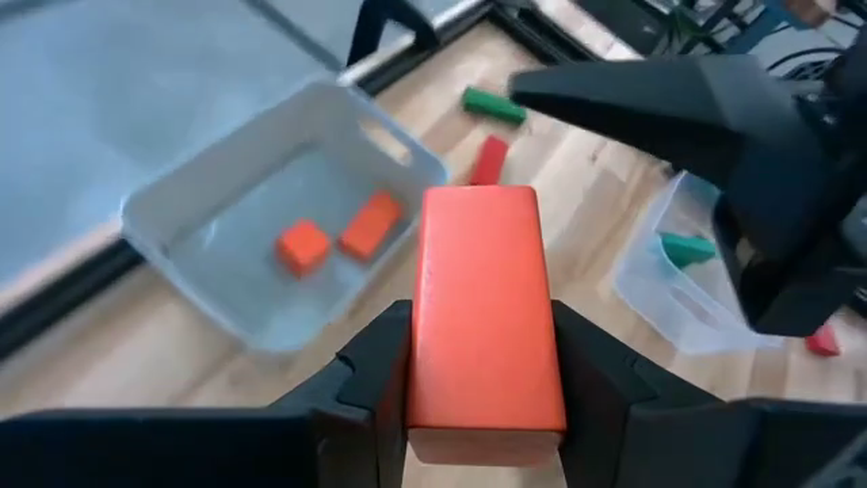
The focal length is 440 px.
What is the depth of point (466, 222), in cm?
11.0
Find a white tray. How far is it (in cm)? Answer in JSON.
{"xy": [202, 216], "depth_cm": 33.3}
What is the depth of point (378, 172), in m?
0.390
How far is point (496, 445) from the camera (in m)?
0.088
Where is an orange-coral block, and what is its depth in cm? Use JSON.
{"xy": [481, 305], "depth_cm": 9.5}
